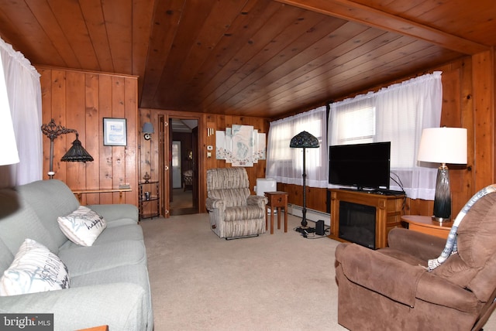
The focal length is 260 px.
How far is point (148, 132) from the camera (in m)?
5.078
